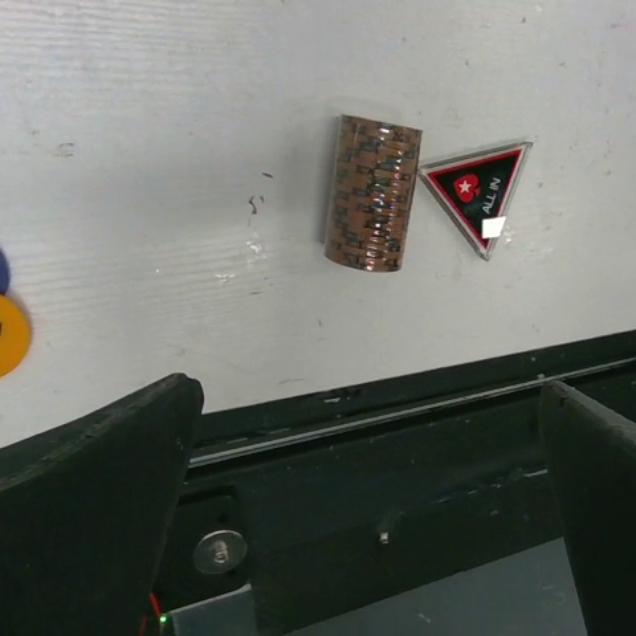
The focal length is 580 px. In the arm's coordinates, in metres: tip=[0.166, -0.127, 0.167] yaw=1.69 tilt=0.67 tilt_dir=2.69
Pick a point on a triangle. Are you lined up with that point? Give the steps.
Triangle: pixel (469, 179)
Spot straight below the gripper: (255, 260)
Gap right in the image: about 0.117 m
Gap up in the image: about 0.037 m
Image right, in the arm's axes = (cos(yaw), sin(yaw)) = (cos(1.69), sin(1.69)) = (-0.119, 0.993)
Image up, in the arm's axes = (-sin(yaw), cos(yaw)) = (-0.993, -0.119)
Move = gap right * image right + gap up * image up = 0.117 * (-0.119, 0.993) + 0.037 * (-0.993, -0.119) = (-0.051, 0.112) m
Goal = tip + move = (0.166, -0.127) + (-0.051, 0.112) = (0.115, -0.015) m
Distance to move = sqrt((-0.051)^2 + 0.112^2) = 0.123 m
Lined up (within 0.02 m)? 0.123 >= 0.02, so no
